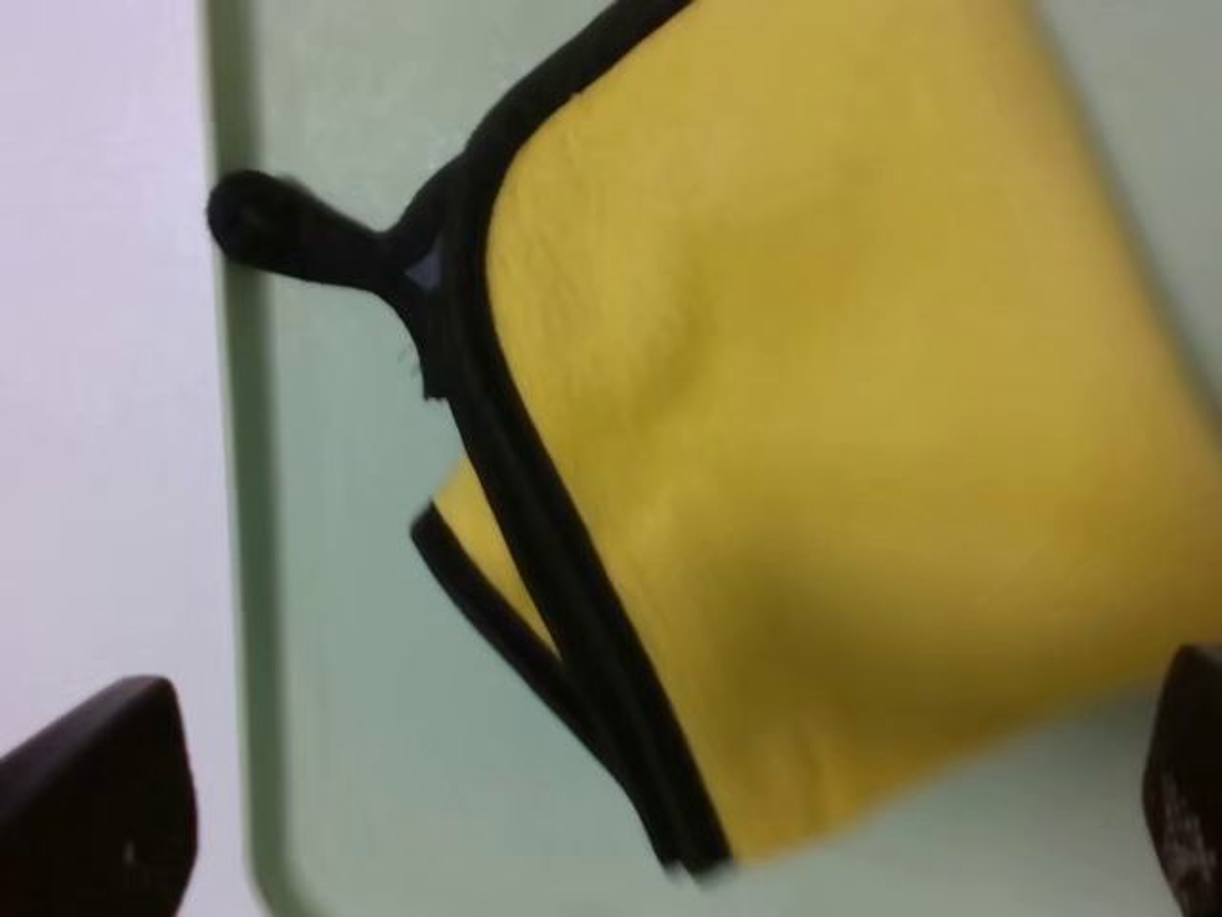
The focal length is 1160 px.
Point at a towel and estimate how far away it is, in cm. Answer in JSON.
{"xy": [821, 440], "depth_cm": 24.3}
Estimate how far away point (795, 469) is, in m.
0.24
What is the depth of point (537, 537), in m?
0.25
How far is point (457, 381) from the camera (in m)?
0.25
